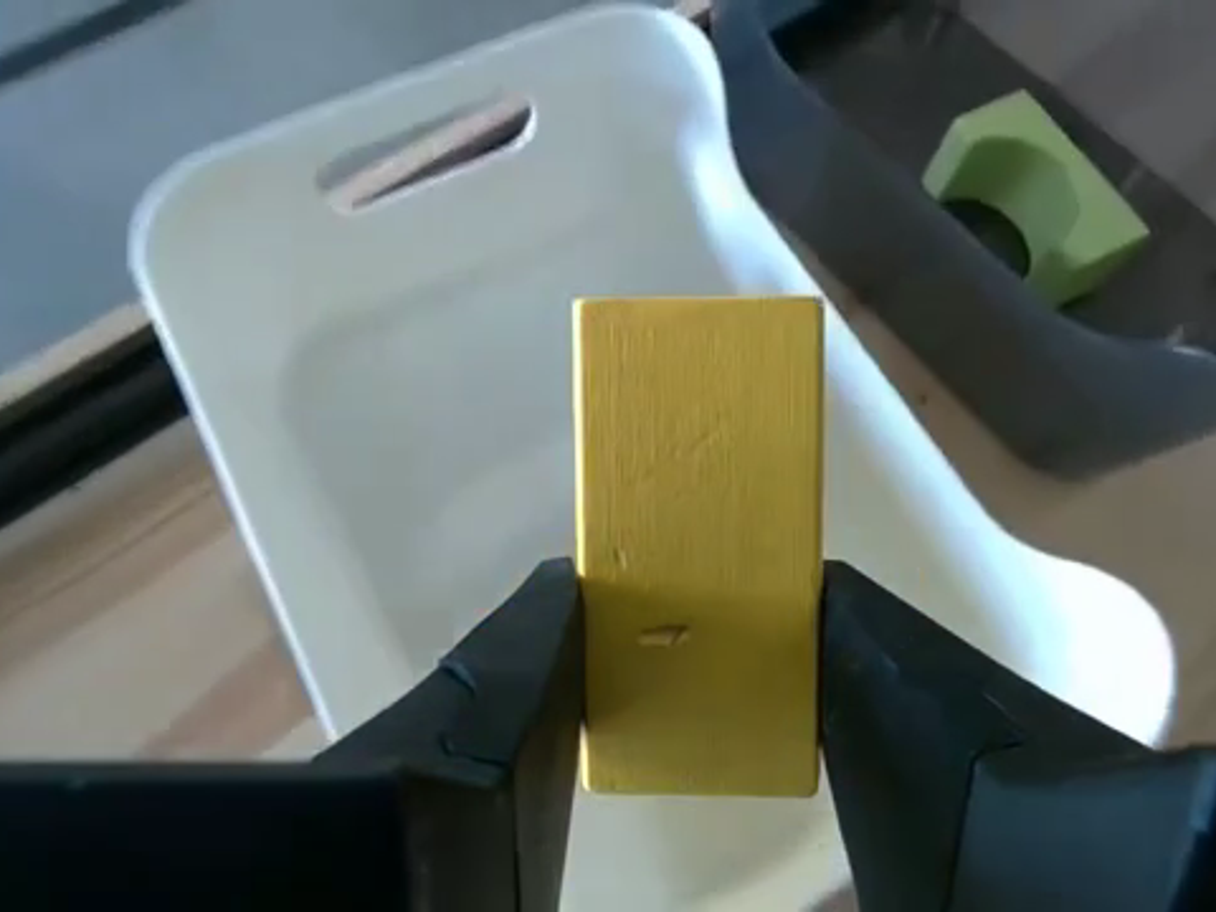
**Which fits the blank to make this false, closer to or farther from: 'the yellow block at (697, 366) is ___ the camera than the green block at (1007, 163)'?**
Farther from

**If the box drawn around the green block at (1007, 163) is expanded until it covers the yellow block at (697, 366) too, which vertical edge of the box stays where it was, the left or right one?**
Right

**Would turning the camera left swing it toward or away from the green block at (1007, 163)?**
Away from

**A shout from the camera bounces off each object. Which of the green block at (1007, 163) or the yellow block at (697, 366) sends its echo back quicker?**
The yellow block

